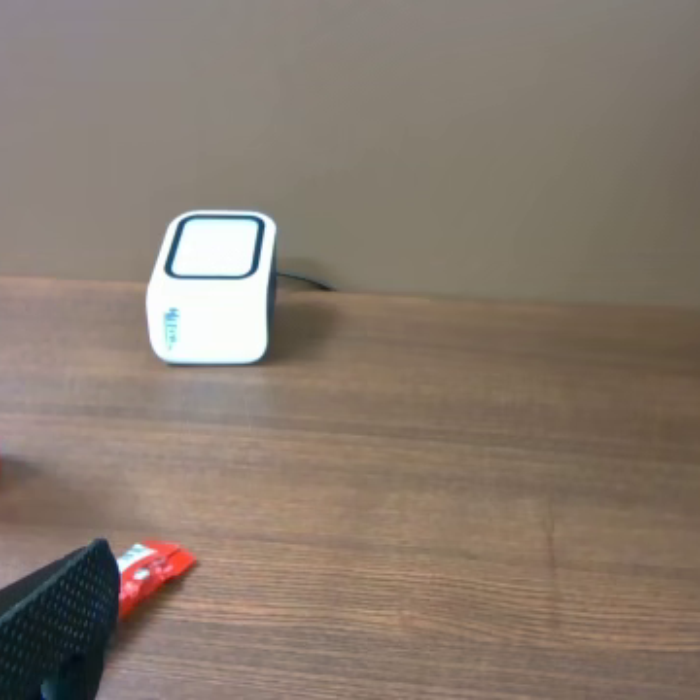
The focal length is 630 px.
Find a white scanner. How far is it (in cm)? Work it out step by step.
Position in the image: (210, 282)
Opposite edges: (148, 286), (275, 286)
Apparent size = 275 - 148 = 127 px
Actual size ≈ 9.5 cm
Depth = focal length · actual size / apparent size = 630 · 9.5 / 127 = 47.1 cm
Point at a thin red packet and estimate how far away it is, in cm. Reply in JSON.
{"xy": [154, 560], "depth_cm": 30.6}
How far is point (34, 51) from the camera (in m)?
0.540
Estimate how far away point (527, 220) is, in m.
0.596
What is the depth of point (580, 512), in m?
0.365
